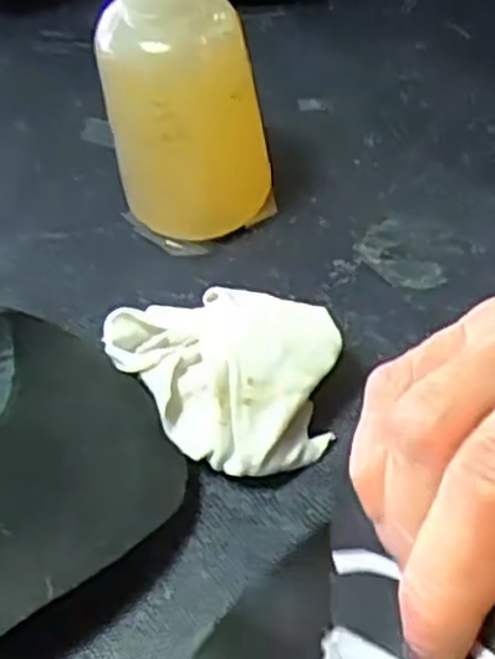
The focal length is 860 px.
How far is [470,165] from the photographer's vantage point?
38.7 cm

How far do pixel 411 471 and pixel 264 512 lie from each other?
14.6 cm

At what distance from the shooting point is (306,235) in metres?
0.38

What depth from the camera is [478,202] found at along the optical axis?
1.224 ft

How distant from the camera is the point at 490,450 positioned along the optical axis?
0.502ft

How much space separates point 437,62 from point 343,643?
0.30 m

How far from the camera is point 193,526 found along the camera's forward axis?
302 millimetres

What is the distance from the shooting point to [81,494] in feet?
0.92

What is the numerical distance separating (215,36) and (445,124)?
0.14 m

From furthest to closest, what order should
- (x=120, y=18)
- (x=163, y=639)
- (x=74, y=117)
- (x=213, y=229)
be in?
(x=74, y=117), (x=213, y=229), (x=120, y=18), (x=163, y=639)

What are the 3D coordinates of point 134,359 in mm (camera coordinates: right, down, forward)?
(-40, 11, 313)

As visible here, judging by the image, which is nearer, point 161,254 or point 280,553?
point 280,553

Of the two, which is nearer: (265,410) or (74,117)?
(265,410)

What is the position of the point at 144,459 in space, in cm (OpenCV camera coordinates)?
(-3.4, 4.4, 29.4)

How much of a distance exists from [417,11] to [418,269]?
0.546 feet

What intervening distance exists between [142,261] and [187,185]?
0.04 meters

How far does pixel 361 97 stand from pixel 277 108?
0.04m

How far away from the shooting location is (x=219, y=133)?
335 millimetres

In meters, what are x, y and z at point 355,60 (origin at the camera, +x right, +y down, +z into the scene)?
(0.055, -0.137, 0.431)

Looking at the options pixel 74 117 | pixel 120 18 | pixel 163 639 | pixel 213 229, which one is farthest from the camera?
pixel 74 117

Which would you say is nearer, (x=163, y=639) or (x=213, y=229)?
(x=163, y=639)

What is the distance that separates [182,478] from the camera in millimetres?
297

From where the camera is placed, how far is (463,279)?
35.1 cm
